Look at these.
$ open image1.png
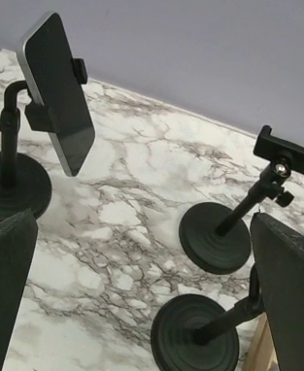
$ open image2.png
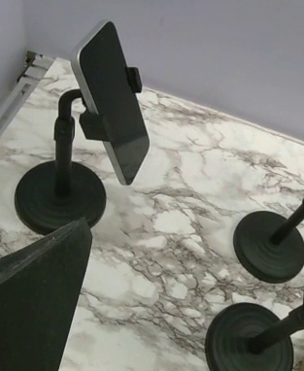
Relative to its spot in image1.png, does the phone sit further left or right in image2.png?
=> right
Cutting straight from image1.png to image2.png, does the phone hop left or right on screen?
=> right
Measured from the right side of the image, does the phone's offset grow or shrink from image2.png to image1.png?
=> grow
